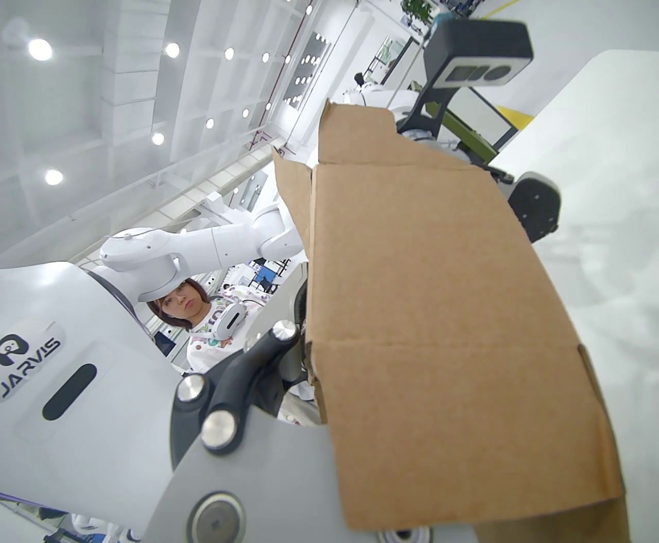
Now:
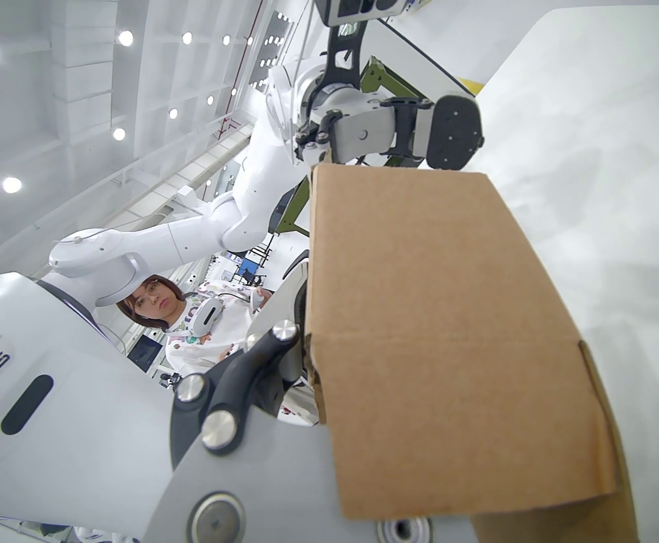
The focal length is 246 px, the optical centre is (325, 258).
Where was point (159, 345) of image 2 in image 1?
[173, 343]
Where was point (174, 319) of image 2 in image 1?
[198, 320]
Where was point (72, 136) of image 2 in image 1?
[115, 137]
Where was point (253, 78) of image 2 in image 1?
[287, 95]
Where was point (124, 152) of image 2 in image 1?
[161, 156]
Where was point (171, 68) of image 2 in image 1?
[212, 81]
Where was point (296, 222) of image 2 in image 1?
hidden
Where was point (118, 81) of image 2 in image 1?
[162, 89]
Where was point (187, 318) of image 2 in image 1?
[211, 320]
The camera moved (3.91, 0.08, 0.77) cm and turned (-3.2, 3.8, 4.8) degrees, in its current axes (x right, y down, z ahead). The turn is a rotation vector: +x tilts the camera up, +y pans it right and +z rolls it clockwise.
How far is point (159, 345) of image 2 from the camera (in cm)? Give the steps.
Match in image 1: (173, 343)
Lens distortion: small
Without the rotation = (173, 343) rotated by (3.2, -3.8, -4.8) degrees = (160, 345)
Parallax in x = 160 - 159 = 1 px, too small to triangulate
Depth ≈ 430.2 cm
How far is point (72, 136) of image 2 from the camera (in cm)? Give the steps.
Match in image 1: (115, 137)
Lens distortion: too large to triangulate
Depth ≈ 334.1 cm
